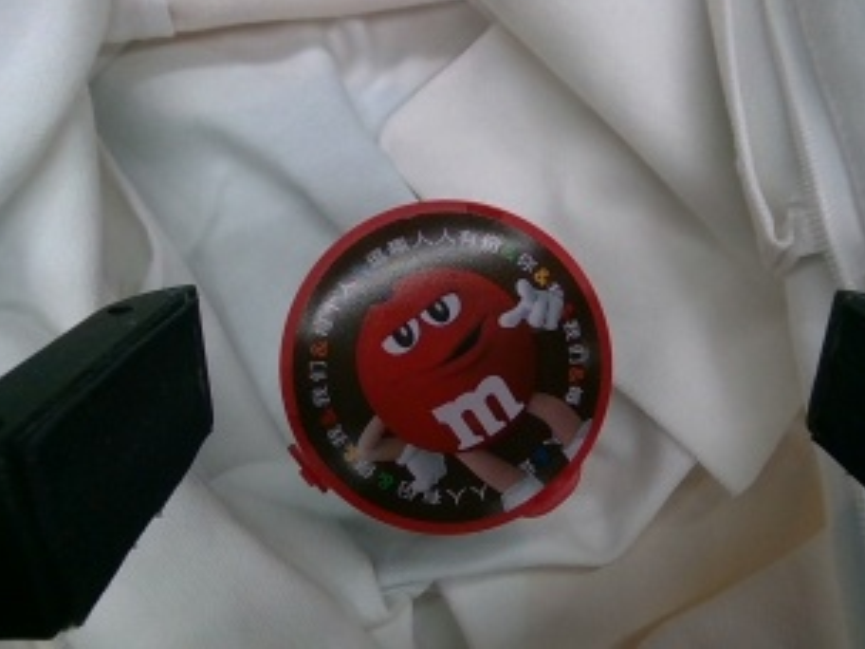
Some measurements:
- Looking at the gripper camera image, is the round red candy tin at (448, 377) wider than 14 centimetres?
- No
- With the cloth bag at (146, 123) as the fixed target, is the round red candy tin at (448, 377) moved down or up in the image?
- Up
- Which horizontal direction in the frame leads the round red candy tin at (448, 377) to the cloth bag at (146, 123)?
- Left
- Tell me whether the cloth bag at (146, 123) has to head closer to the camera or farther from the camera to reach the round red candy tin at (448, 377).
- Closer
